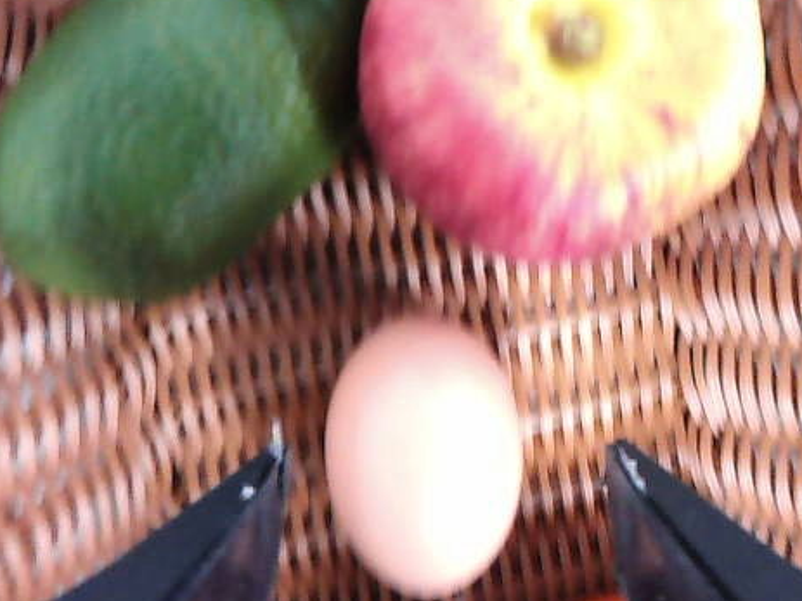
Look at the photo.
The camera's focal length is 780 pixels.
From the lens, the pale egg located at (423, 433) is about 0.156 m away.
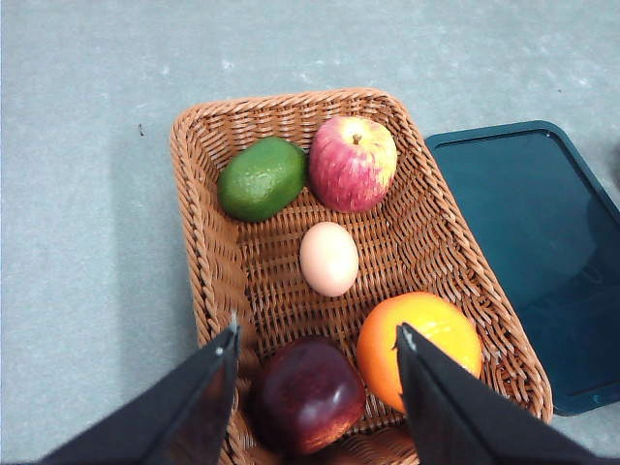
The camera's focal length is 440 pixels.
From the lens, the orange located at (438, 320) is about 0.274 m away.
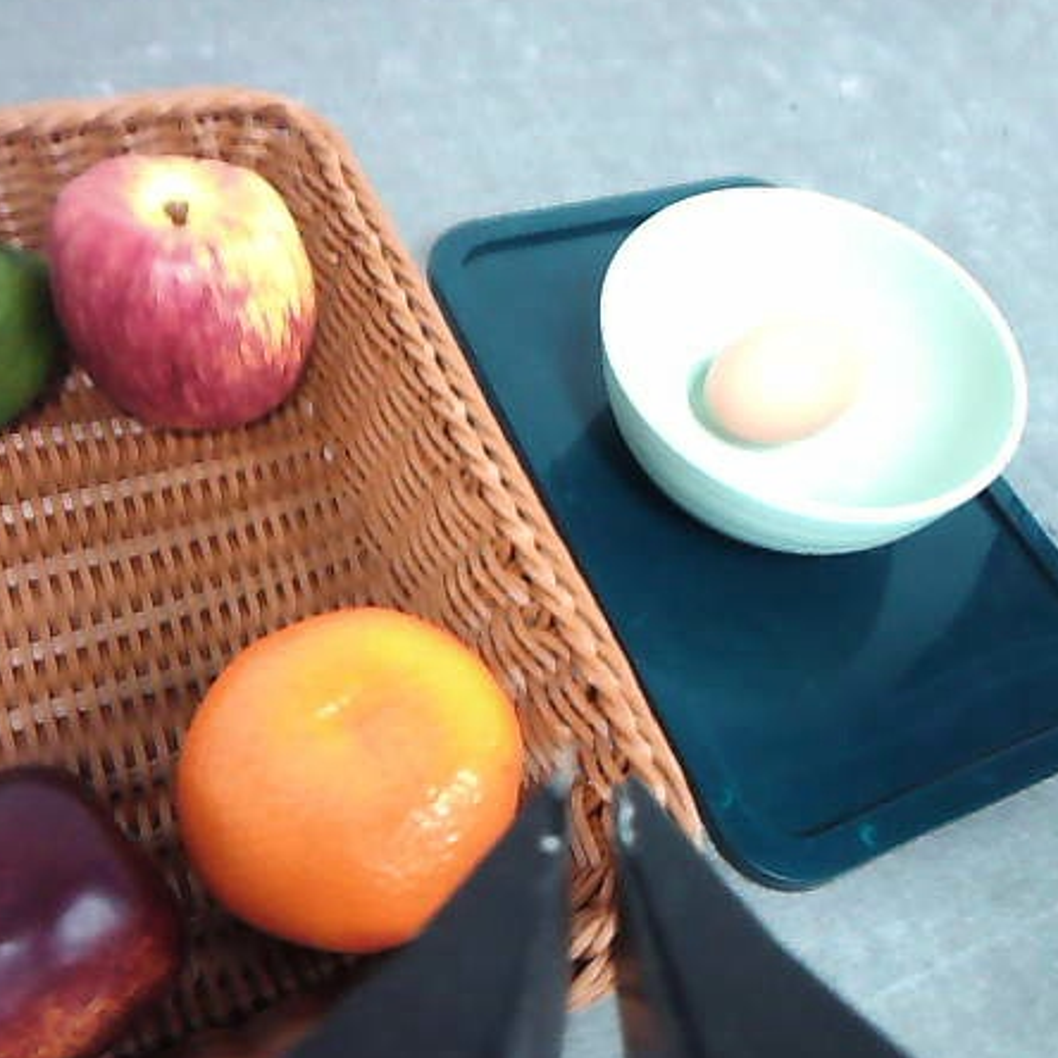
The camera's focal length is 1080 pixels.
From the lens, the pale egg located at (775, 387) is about 0.366 m away.
